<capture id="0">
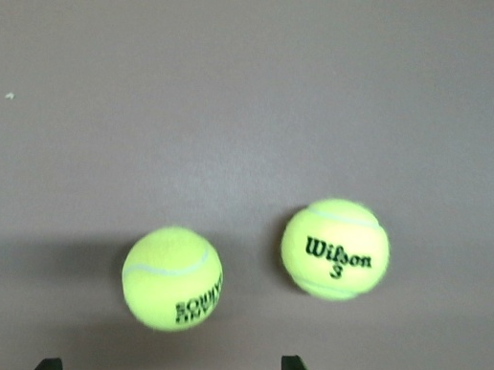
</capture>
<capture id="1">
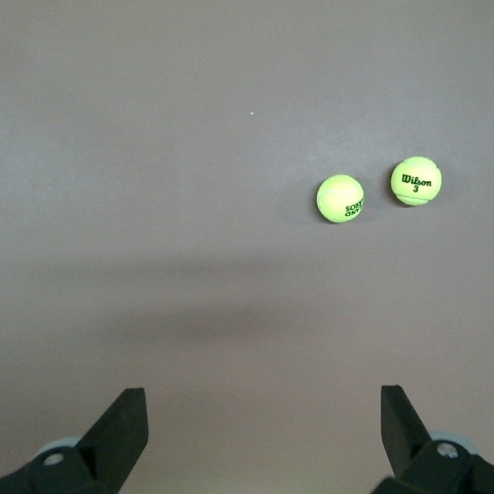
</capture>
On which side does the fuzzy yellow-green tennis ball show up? Right.
